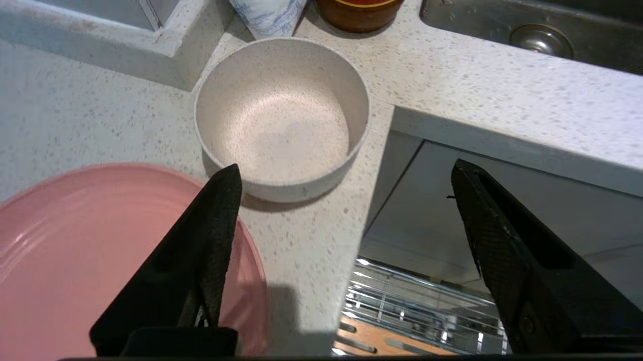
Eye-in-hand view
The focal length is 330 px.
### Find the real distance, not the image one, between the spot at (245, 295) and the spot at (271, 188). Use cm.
7.1 cm

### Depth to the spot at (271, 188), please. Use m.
0.210 m

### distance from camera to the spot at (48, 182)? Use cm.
22.5 cm

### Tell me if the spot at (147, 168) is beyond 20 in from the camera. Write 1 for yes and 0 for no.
0

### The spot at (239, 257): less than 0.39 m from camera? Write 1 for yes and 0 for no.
1

